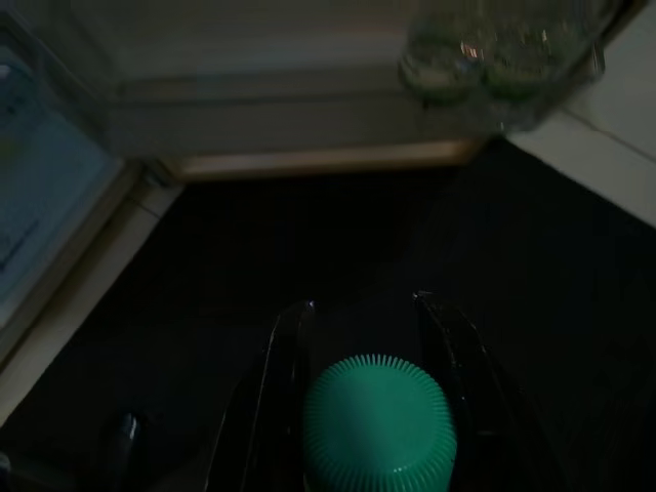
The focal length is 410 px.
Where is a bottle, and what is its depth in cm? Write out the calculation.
Pixel: (378, 419)
Edges: (303, 422), (453, 422)
Size in pixels = 453 - 303 = 150 px
True size ≈ 2.6 cm
Depth = focal length × true size / size in pixels = 410 × 2.6 / 150 = 7.1 cm
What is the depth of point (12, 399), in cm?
62.8
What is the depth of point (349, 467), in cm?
6.5
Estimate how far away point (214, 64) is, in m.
0.37
